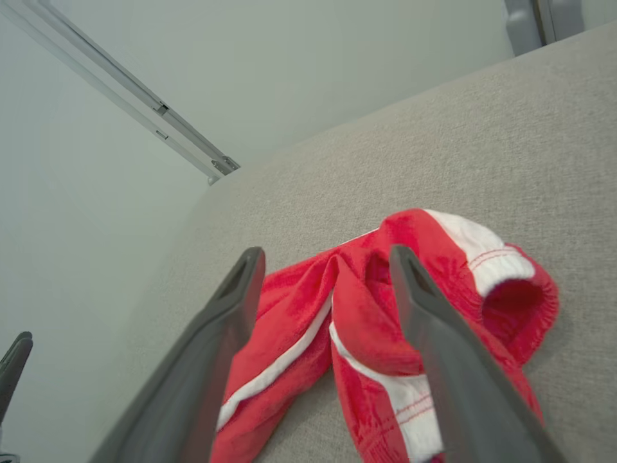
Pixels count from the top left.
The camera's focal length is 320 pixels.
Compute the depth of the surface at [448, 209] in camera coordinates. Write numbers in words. two hundred twenty-five millimetres
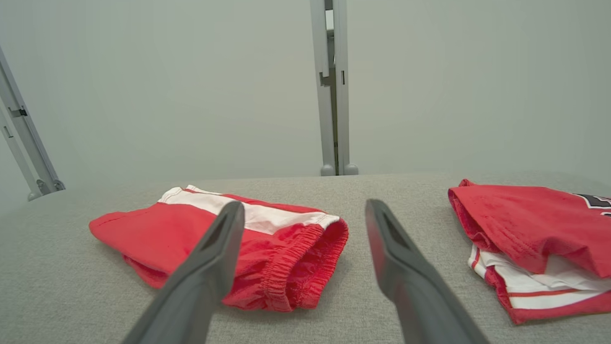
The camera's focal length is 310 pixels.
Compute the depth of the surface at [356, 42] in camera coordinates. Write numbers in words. seven hundred seventy-three millimetres
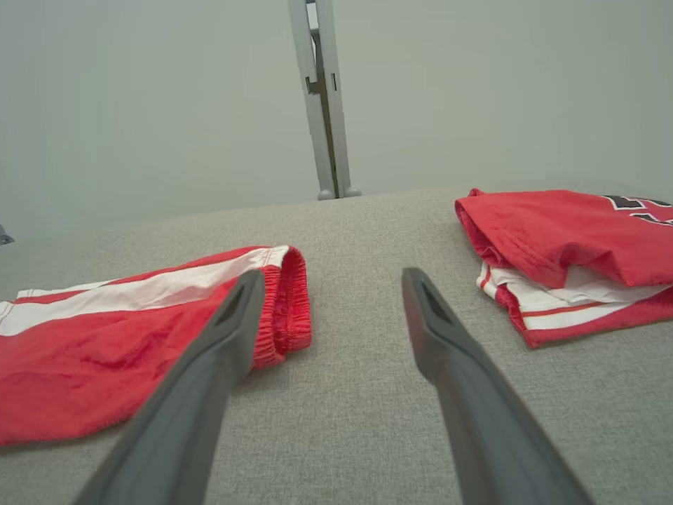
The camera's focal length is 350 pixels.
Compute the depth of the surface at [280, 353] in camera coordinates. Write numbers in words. two hundred thirty-seven millimetres
